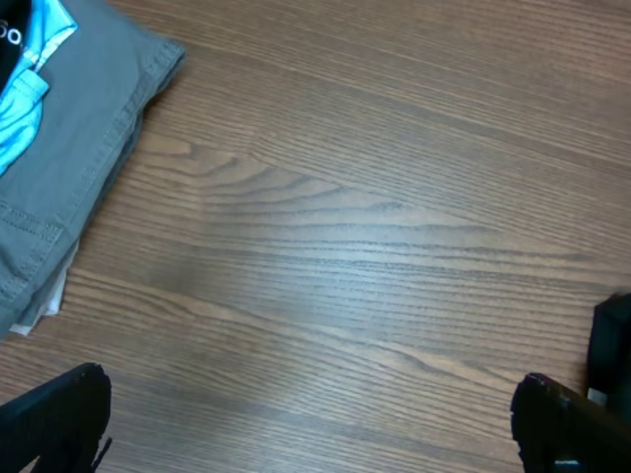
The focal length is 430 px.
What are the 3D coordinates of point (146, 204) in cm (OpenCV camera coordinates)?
(-13.8, -2.6, 34.9)

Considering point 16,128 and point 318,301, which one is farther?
point 318,301

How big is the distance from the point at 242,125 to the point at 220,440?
0.259 meters

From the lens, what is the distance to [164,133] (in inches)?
14.06

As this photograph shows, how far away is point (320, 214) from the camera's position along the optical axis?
0.366 meters

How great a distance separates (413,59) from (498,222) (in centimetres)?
16.8

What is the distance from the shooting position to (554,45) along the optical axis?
413mm

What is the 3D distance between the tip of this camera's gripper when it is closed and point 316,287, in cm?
26.3

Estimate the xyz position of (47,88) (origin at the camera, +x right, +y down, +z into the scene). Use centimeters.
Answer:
(-18.0, -9.9, 28.4)

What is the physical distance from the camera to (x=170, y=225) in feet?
1.145

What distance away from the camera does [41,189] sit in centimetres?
28.1

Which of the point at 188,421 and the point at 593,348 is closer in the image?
the point at 188,421

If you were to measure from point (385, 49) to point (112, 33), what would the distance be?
22.9 centimetres

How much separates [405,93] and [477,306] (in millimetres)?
201

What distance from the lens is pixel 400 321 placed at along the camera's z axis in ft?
1.193

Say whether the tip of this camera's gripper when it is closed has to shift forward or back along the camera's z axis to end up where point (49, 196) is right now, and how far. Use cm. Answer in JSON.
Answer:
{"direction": "forward", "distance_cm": 18.6}

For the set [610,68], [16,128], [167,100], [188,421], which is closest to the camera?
[16,128]

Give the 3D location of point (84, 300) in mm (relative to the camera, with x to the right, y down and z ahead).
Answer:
(-182, 50, 334)

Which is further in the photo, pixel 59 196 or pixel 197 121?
pixel 197 121

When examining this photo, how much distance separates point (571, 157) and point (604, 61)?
108 millimetres

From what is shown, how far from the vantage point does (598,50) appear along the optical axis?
1.374 feet

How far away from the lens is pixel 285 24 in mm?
382

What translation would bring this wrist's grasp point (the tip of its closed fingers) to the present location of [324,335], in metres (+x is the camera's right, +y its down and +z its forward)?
(0.008, 0.048, 0.259)

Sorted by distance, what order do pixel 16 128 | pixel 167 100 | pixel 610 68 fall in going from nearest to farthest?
pixel 16 128 → pixel 167 100 → pixel 610 68

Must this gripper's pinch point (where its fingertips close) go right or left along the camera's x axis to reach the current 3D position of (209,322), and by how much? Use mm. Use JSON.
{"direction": "left", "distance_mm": 84}

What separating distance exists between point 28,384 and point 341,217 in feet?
0.911

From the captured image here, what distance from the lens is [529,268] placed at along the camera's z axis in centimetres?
38.4
